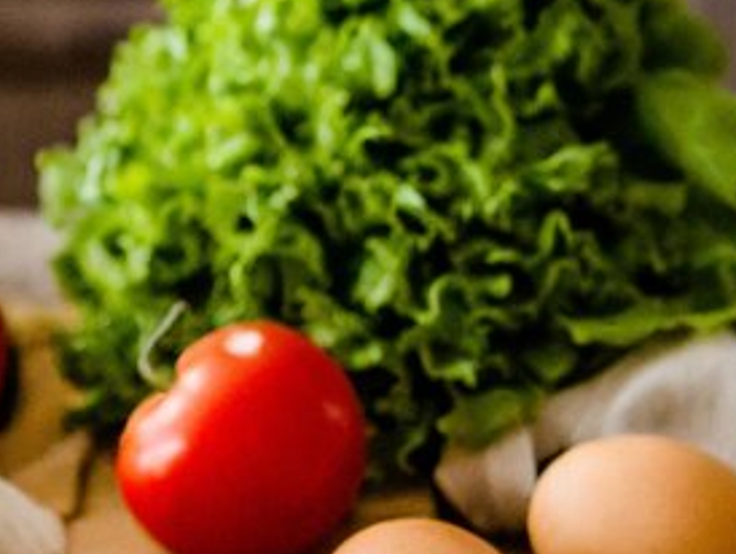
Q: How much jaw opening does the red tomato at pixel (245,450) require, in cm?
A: Roughly 6.2 centimetres
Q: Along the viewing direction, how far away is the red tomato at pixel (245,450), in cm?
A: Roughly 85.6 centimetres
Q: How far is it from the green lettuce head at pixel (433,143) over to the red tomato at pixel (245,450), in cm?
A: Roughly 10.2 centimetres
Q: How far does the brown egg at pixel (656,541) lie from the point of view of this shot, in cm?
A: Roughly 82.1 centimetres
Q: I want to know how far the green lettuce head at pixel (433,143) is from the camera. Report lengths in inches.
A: Roughly 35.4 inches
